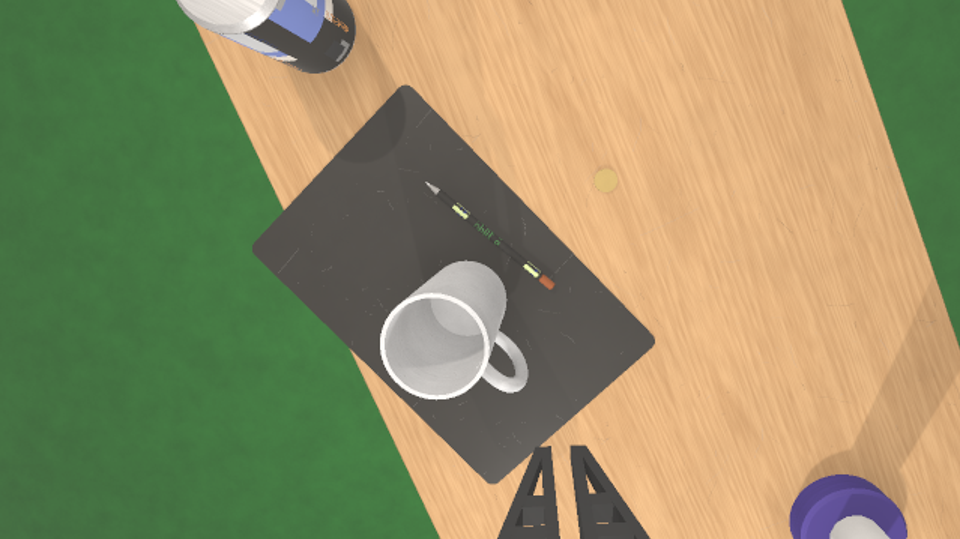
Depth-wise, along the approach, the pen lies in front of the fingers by 25.3cm.
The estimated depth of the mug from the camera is 38.5cm.
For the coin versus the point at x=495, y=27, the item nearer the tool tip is the coin.
